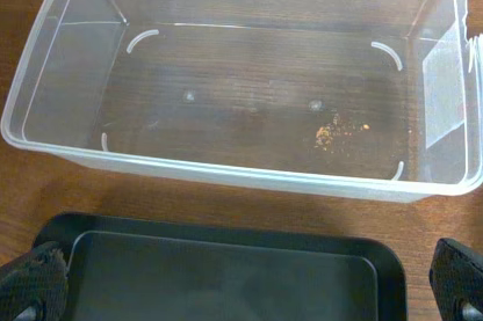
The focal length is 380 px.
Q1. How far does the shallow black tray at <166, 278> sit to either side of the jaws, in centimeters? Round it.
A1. 7 left

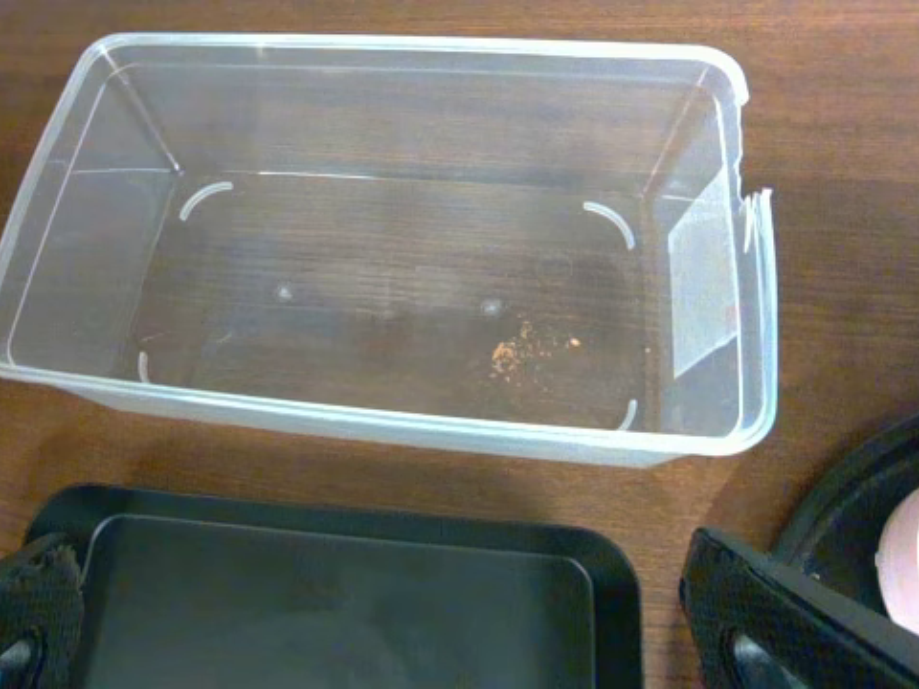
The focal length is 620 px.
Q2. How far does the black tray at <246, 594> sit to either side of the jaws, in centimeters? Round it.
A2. 7 left

